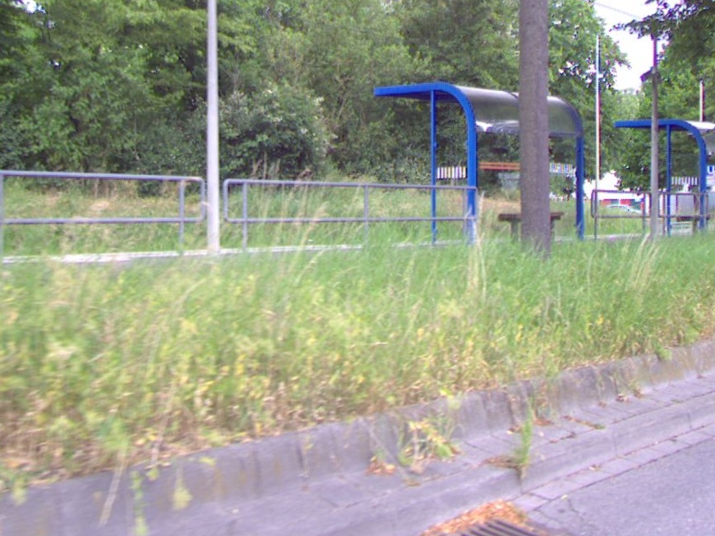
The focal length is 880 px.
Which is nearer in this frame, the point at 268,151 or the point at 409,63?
the point at 268,151

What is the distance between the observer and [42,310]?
3972mm

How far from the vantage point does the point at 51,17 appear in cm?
2081

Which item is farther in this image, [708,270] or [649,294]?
[708,270]

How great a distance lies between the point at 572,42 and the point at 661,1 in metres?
29.3

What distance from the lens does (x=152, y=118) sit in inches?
948

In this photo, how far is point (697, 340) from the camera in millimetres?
7436

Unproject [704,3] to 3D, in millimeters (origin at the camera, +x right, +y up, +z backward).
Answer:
(4910, 3646, -12711)

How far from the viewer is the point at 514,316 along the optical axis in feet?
20.1

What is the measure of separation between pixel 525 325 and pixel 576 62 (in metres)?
40.3

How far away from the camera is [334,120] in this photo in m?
28.9

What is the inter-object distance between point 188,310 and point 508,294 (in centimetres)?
248

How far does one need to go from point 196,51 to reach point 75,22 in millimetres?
5885

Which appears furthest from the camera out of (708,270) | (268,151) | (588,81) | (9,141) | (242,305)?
(588,81)

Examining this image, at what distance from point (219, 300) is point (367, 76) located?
24.6 meters

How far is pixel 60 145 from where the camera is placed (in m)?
21.6

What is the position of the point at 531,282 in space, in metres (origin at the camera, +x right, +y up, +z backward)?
(1.35, -0.10, -7.11)

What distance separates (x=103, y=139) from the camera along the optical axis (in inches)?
918

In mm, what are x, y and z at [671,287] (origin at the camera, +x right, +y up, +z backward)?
(2479, -140, -7292)

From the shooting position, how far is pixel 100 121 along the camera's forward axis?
2206cm

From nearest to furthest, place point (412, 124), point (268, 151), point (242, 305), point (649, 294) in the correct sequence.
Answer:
1. point (242, 305)
2. point (649, 294)
3. point (268, 151)
4. point (412, 124)

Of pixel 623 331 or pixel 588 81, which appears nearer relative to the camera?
pixel 623 331

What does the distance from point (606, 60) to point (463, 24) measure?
47.9ft
